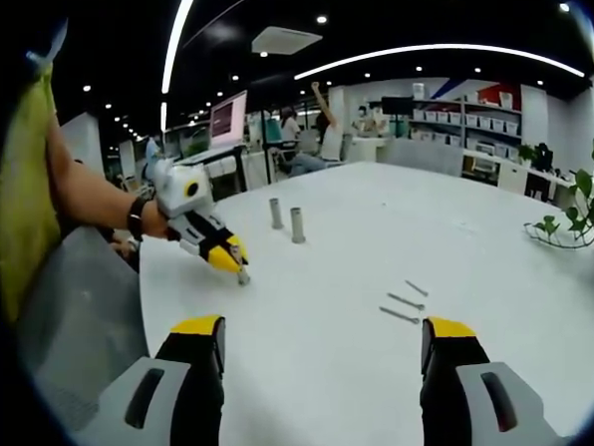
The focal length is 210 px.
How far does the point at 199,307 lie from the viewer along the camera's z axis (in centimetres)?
25.8

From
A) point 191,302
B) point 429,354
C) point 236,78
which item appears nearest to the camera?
point 429,354

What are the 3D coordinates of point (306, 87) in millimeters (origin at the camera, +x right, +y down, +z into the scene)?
(197, -3991, 5308)

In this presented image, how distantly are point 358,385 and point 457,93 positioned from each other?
5.830 meters

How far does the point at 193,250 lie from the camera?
0.877 feet

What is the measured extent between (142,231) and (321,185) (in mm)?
614

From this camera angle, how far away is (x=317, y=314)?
233 millimetres

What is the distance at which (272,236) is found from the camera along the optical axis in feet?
1.418

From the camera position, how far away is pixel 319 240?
394 mm

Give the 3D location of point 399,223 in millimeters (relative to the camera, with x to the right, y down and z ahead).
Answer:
(223, -1, 426)

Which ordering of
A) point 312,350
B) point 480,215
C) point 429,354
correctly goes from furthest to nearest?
point 480,215 > point 312,350 > point 429,354

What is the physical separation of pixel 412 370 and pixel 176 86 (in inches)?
226.35

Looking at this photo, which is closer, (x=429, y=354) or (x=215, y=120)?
(x=429, y=354)

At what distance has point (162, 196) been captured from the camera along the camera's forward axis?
10.30 inches

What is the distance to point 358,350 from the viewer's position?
0.584 feet

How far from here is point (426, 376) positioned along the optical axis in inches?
3.56

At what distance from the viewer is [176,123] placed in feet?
15.620

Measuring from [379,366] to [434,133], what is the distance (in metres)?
5.427

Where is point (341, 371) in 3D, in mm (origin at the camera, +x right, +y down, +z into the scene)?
(39, 139, 159)

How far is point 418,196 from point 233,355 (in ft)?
2.075

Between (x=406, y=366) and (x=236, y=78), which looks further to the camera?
(x=236, y=78)

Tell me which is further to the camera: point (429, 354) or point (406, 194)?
point (406, 194)

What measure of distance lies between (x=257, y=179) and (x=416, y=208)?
2005mm
